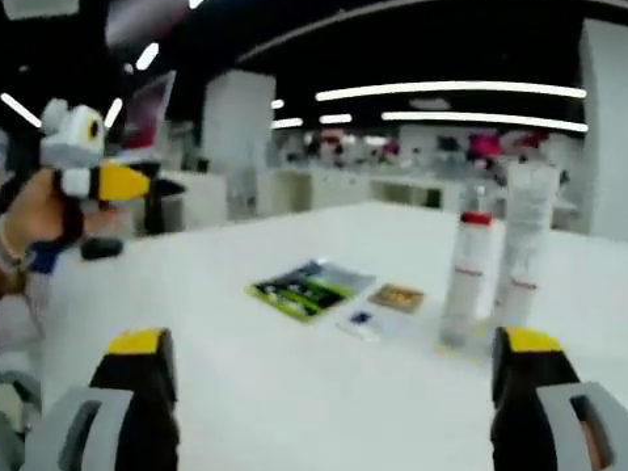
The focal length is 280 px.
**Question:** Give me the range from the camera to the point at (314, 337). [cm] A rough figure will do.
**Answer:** 29 cm

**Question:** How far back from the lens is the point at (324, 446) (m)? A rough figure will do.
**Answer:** 0.15 m

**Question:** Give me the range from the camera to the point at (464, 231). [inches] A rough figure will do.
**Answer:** 10 in

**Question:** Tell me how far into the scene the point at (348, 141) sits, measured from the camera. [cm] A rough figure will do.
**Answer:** 524 cm

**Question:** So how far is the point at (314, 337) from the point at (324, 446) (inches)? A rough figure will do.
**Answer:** 5 in

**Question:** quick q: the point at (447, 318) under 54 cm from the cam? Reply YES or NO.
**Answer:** YES

